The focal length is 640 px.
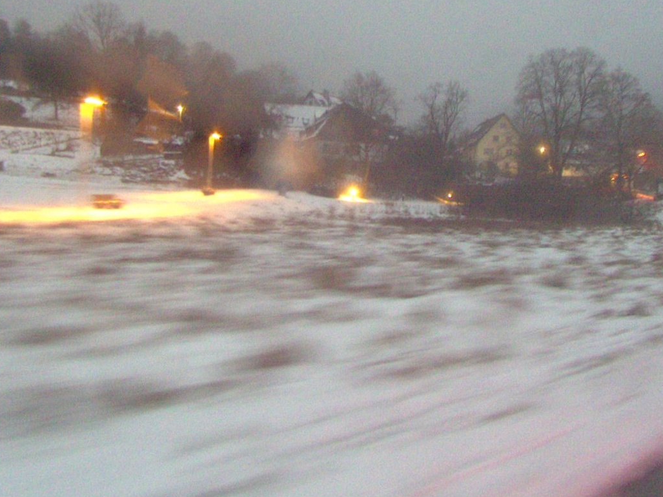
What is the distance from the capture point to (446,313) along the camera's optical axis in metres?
7.85

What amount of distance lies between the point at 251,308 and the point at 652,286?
7614 mm

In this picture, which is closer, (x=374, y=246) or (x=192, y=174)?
(x=374, y=246)

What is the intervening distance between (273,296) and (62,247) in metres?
7.63

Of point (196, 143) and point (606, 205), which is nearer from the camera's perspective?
point (606, 205)

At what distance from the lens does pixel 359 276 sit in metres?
10.8

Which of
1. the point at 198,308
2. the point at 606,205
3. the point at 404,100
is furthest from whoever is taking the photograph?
the point at 404,100

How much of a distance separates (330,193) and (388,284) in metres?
60.4

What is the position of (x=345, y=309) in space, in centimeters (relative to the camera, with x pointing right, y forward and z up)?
(16, 749, -68)

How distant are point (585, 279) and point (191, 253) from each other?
746cm

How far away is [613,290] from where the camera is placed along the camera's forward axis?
10734mm

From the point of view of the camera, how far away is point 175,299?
8.19 meters

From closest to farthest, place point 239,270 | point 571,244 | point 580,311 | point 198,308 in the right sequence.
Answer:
point 198,308, point 580,311, point 239,270, point 571,244

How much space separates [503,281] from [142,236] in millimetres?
10739

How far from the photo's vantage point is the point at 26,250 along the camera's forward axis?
1278 centimetres

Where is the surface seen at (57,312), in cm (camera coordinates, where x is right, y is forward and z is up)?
(-305, 709, -68)

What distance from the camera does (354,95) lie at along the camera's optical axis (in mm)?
70428

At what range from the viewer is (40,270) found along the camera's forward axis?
1008cm

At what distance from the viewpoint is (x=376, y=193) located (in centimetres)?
7821

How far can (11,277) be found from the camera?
31.0 feet

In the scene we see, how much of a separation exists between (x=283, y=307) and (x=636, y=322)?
15.0ft

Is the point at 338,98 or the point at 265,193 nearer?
the point at 265,193

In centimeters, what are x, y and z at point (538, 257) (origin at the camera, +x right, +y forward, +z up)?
(485, 1526, -20)
